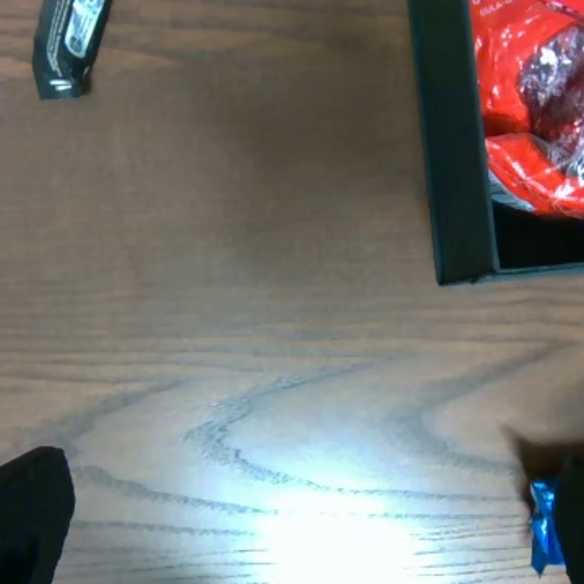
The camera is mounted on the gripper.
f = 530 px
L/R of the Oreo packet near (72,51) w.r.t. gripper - Left
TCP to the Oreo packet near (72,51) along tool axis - 240 mm
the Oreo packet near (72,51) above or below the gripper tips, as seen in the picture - Above
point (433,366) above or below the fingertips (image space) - Above
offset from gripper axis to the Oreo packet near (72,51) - Left: 128 mm / up: 65 mm
